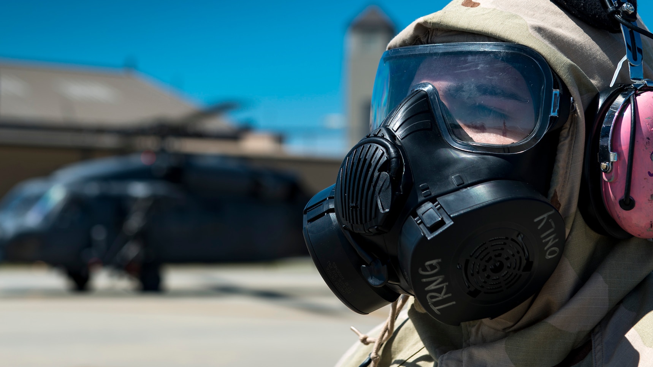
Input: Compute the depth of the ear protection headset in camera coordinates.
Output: ~0.851 m
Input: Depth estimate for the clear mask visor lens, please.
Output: ~0.899 m
